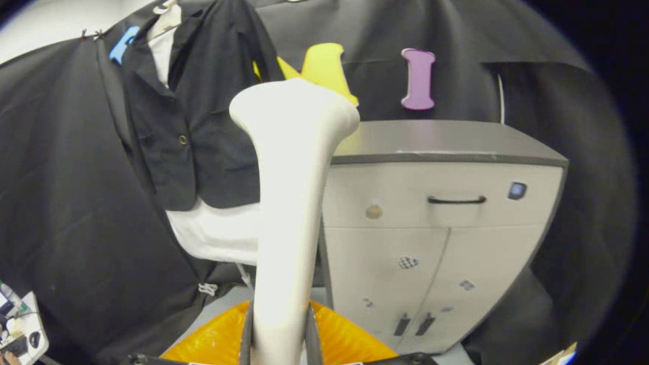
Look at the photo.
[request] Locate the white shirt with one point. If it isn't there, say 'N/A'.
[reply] (217, 230)
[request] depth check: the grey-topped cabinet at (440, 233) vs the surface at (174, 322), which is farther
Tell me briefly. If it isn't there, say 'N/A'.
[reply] Looks like the surface at (174, 322).
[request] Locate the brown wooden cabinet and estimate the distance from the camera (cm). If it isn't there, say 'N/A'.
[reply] N/A
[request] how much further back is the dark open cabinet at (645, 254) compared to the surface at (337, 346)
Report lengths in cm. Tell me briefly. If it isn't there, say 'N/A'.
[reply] N/A
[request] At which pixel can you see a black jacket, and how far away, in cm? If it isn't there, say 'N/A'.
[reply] (199, 108), 44.2 cm
